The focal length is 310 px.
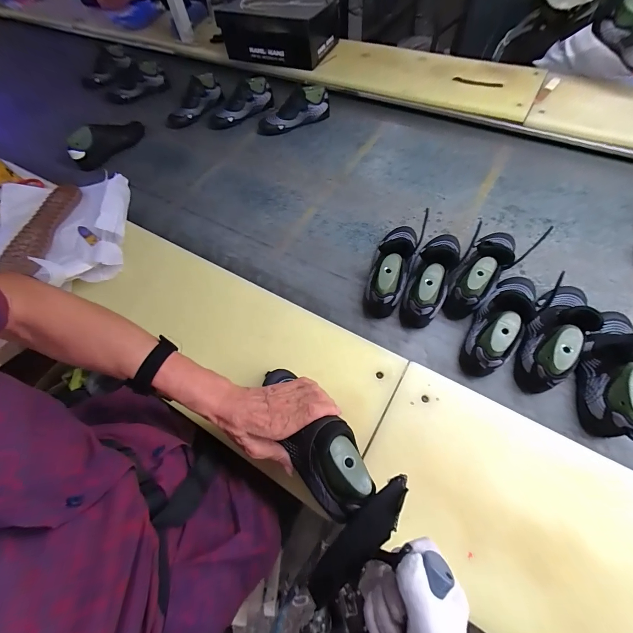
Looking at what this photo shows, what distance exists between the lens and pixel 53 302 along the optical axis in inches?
13.68

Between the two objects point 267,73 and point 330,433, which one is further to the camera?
point 267,73

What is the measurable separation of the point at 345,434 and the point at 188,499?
0.20 m

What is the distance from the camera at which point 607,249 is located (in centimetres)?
68.0

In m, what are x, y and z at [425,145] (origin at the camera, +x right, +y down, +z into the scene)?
(0.319, -0.499, 0.903)

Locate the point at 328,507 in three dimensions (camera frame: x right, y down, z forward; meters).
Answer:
(0.015, 0.238, 0.384)

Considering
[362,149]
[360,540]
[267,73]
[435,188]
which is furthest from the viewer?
[267,73]

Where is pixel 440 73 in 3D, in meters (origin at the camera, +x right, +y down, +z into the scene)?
(0.401, -0.784, 0.998)

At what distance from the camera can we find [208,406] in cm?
39.2

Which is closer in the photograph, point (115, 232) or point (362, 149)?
point (115, 232)

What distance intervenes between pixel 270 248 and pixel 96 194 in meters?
0.47

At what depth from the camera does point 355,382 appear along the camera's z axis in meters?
0.51

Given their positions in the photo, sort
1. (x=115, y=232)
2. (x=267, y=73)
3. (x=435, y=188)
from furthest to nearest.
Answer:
1. (x=267, y=73)
2. (x=435, y=188)
3. (x=115, y=232)

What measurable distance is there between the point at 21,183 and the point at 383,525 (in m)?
1.13

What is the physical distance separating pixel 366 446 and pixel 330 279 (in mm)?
349

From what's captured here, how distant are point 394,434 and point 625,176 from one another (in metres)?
0.91

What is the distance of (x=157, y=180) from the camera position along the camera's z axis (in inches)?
35.92

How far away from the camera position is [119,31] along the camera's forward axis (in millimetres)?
1380

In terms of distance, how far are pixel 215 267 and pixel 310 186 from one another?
0.38 meters

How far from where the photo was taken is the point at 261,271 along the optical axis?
0.71m

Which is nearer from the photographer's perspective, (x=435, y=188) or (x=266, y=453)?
(x=266, y=453)

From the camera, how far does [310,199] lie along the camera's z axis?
819 mm

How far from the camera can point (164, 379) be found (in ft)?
1.24
